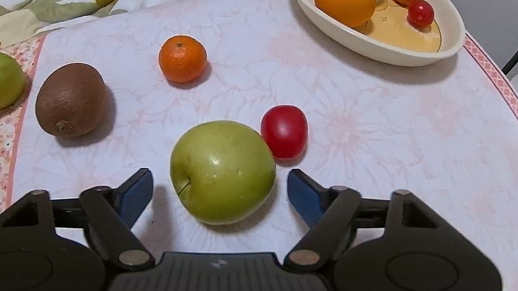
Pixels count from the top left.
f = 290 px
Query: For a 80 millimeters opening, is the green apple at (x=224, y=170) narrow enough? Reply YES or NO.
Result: YES.
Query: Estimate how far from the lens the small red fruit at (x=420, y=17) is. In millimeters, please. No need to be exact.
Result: Roughly 235 millimeters.
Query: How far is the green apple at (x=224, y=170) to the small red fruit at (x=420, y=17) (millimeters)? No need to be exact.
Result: My estimate is 263 millimeters.
